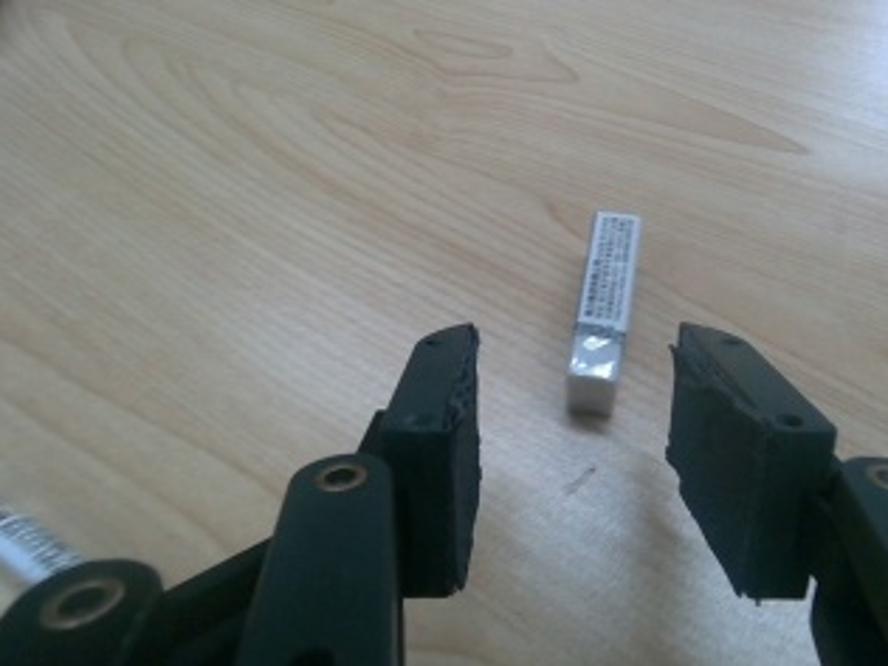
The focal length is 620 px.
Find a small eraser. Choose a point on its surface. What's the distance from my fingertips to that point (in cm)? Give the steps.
Where the fingertips would meet: pixel (571, 373), depth ~ 11.2 cm
Small eraser: pixel (604, 303), depth ~ 13.0 cm
Ahead = object depth - fingertip depth = 13.0 - 11.2 = 1.8 cm
Right of the fingertips ~ 0.8 cm
Down from the fingertips ~ -1.4 cm
Distance = sqrt(ahead**2 + right**2 + down**2) = sqrt(1.8**2 + 0.8**2 + (-1.4)**2) = 2.4 cm
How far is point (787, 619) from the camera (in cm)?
11.5
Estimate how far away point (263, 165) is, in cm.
18.1
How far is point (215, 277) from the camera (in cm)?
16.2
